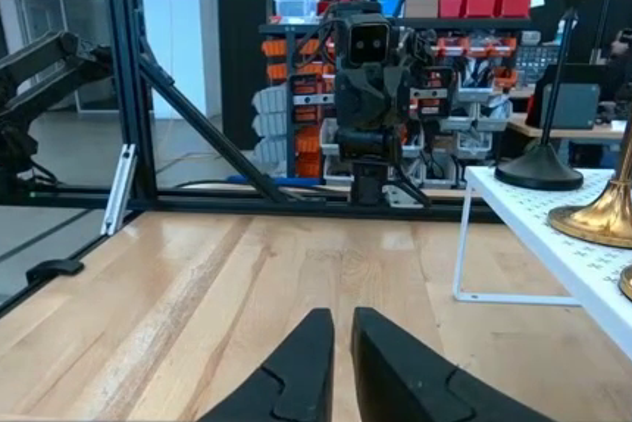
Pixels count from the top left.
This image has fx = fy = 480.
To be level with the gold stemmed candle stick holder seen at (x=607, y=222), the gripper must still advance 163 mm.
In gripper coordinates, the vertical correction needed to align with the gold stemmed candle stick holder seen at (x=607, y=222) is 27 mm down.
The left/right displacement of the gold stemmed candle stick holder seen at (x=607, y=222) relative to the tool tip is 169 mm right.
